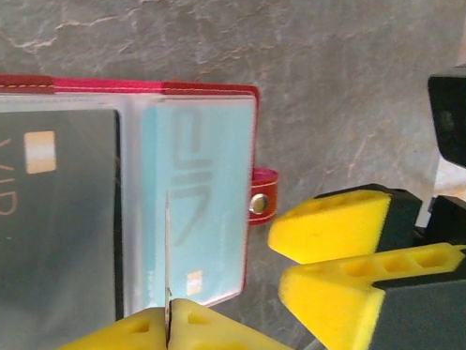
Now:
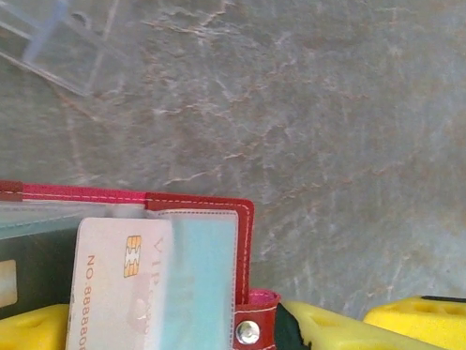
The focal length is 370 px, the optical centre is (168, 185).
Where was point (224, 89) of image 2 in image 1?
out of view
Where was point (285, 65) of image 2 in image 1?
out of view
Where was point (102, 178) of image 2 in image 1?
out of view
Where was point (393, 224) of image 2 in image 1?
[359, 99]
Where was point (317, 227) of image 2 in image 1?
[267, 96]
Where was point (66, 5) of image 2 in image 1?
out of view
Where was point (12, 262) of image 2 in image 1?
moved
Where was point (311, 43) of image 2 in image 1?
out of view
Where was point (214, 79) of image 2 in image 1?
out of view
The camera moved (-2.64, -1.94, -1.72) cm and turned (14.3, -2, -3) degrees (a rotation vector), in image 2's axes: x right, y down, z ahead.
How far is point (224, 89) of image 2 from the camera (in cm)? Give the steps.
In image 1: out of view, so can't triangulate
Estimated depth: about 15.7 cm
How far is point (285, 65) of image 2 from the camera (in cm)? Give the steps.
In image 1: out of view, so can't triangulate
Estimated depth: about 18.8 cm
